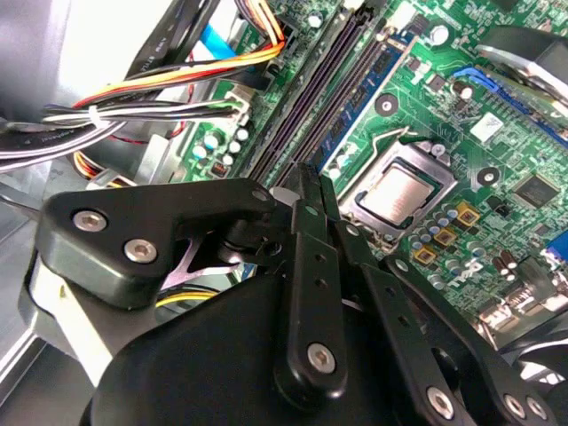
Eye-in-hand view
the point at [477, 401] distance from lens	8.4 cm
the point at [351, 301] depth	10.0 cm
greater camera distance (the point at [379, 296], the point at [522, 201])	The point at [522, 201]
